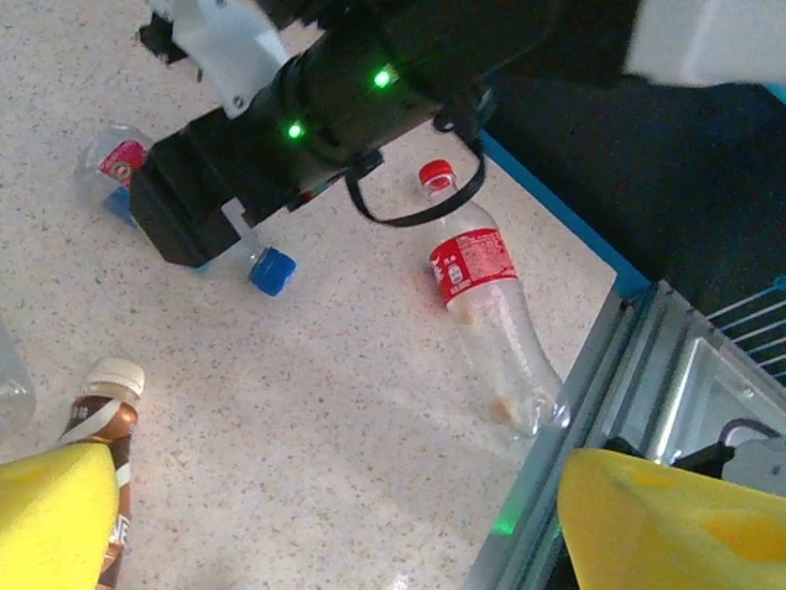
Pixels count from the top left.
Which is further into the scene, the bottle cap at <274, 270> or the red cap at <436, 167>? red cap
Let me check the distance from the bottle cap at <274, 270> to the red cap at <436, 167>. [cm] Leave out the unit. 19.6
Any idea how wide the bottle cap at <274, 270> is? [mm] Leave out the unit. 25
